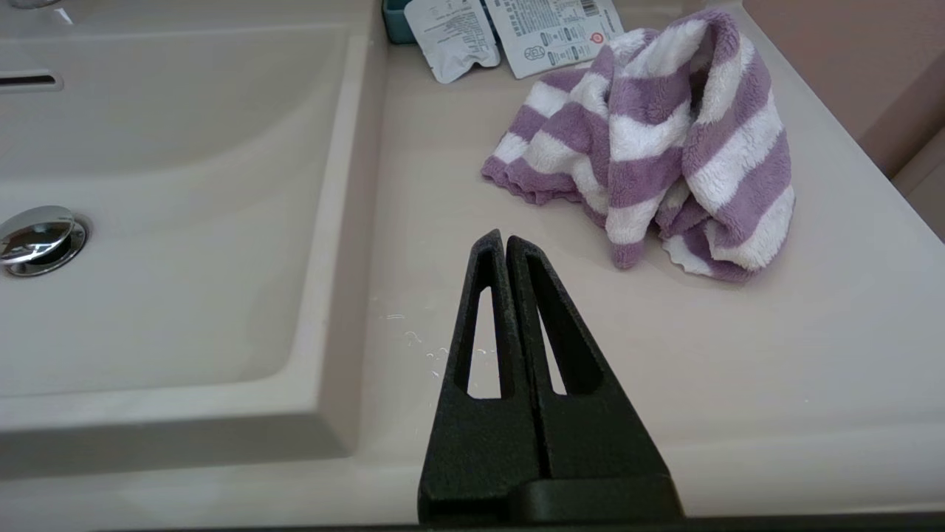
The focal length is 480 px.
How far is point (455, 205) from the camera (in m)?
0.341
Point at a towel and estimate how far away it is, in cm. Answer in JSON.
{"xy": [650, 140], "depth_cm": 26.6}
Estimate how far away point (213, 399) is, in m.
0.213
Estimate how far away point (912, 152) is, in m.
0.676
